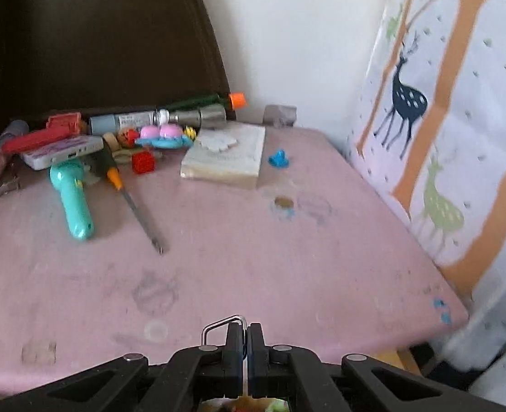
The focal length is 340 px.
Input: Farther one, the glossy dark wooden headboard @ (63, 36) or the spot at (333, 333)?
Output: the glossy dark wooden headboard @ (63, 36)
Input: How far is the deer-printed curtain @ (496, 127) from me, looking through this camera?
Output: 24.8 cm
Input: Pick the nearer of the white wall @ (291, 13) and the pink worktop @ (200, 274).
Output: the pink worktop
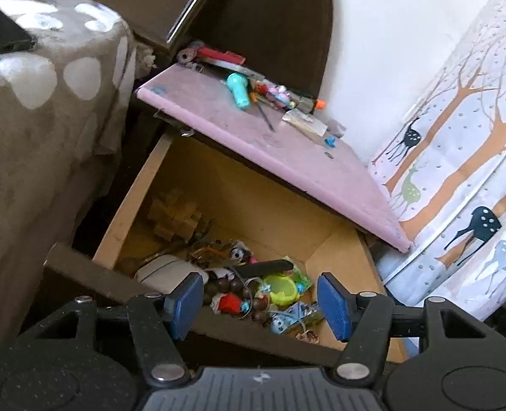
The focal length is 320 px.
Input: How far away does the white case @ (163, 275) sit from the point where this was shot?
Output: 38.6 cm
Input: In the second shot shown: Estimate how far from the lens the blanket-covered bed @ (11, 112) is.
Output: 19.5 cm
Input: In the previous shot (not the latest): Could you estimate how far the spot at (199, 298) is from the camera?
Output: 23.8 cm
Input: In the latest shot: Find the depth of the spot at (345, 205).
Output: 43.6 cm
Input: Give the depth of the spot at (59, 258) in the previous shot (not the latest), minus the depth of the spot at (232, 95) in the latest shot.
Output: -26.6 cm
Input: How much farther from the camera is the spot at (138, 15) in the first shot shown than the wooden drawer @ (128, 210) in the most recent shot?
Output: 10.0 cm
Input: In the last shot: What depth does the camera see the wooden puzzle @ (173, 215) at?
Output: 43.5 cm
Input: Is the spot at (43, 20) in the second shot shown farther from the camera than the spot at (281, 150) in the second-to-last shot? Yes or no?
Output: no
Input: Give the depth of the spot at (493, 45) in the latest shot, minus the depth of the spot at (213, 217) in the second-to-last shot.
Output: 10.9 cm
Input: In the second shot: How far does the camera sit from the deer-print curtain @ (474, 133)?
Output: 43.9 cm
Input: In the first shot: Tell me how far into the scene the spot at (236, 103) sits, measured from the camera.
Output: 45.8 cm
